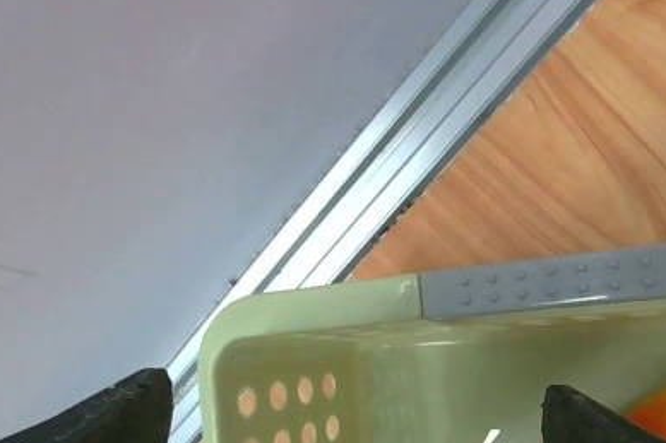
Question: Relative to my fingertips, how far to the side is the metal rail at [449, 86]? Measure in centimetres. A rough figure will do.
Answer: 4 cm to the right

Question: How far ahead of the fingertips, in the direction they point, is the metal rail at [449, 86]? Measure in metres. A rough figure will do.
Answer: 0.17 m

